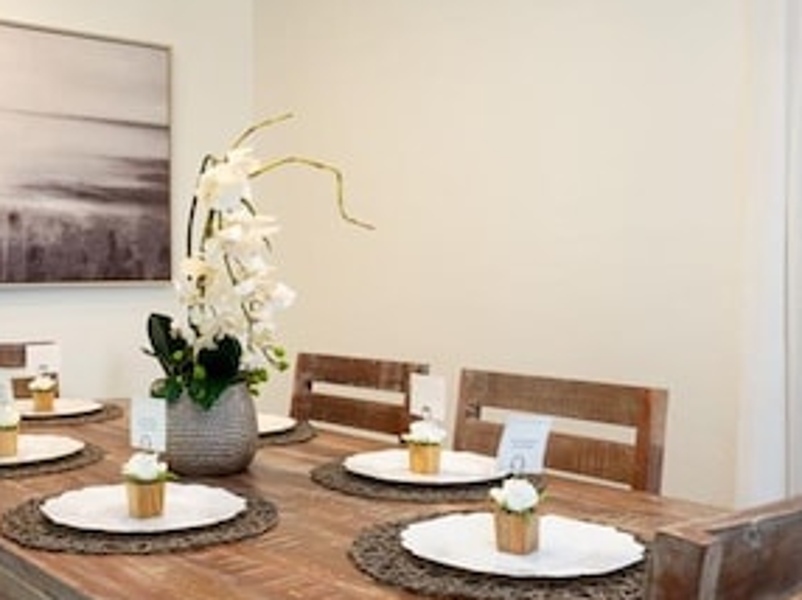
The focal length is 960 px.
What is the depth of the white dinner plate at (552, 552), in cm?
114.8
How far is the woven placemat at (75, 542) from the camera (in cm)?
120.1
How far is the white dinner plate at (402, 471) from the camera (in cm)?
161.2
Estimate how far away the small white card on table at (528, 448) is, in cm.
132.4
